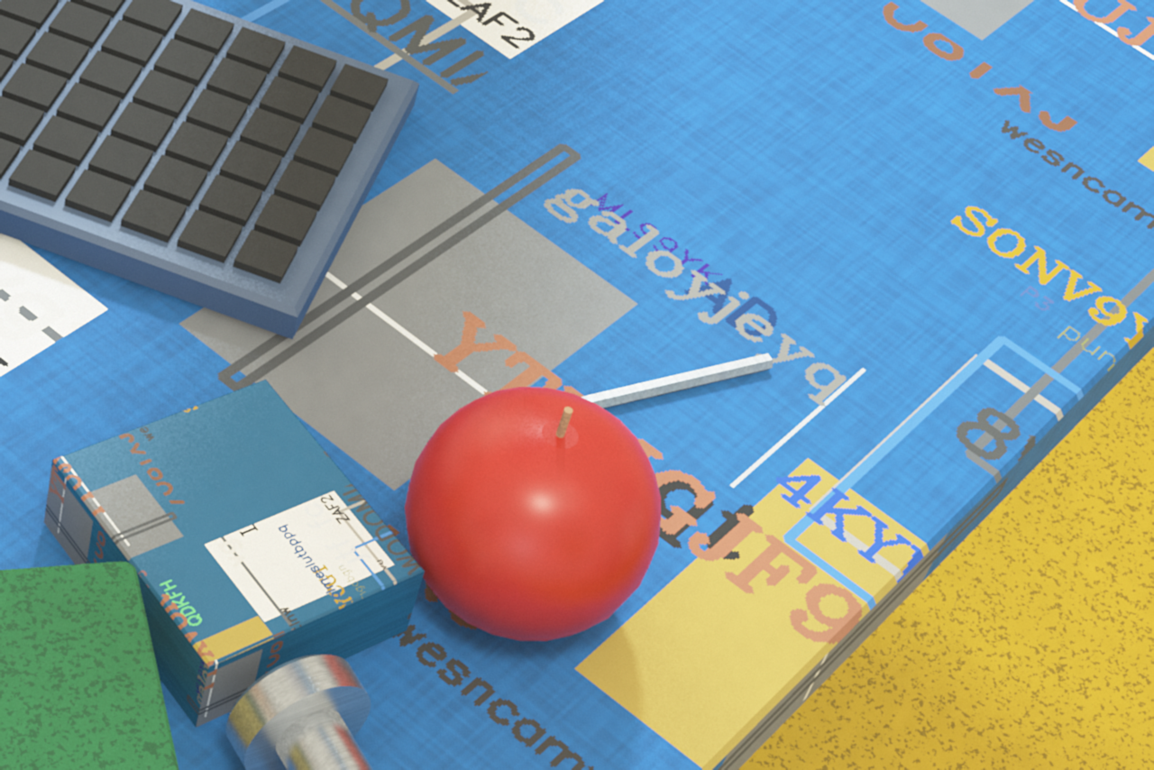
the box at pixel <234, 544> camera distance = 28.0 inches
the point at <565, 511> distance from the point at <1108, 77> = 16.2 inches
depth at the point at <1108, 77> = 40.0 inches
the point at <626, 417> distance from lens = 32.3 inches
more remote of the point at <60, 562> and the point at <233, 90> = the point at <233, 90>
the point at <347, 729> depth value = 26.8 inches
